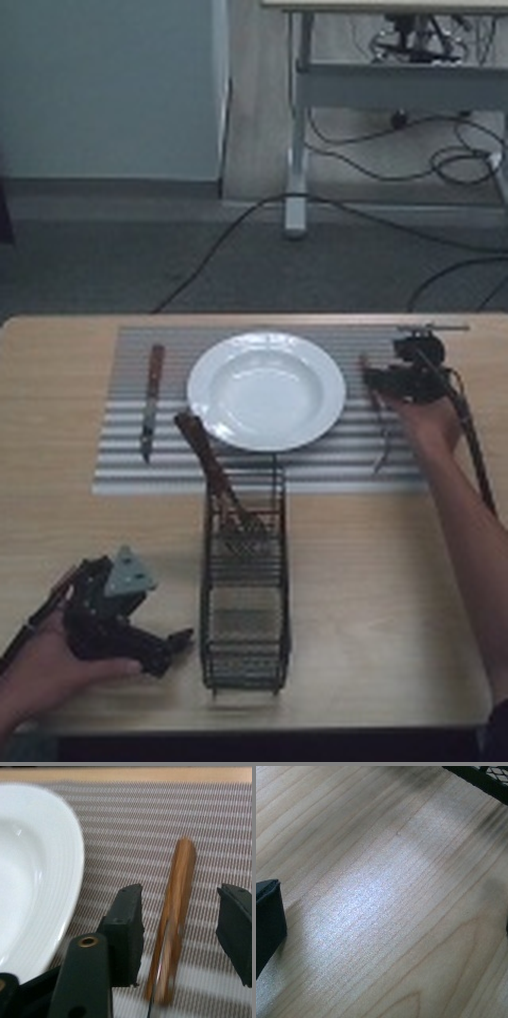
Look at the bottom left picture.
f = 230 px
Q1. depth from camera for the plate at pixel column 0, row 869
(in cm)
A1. Roughly 17.7 cm from the viewpoint.

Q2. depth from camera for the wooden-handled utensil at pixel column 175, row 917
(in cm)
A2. Roughly 12.7 cm from the viewpoint.

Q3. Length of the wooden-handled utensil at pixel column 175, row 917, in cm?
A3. close to 10.0 cm

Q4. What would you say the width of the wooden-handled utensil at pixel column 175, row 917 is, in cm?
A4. Something like 1.4 cm.

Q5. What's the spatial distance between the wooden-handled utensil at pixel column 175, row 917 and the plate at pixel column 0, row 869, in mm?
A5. Close to 144 mm.

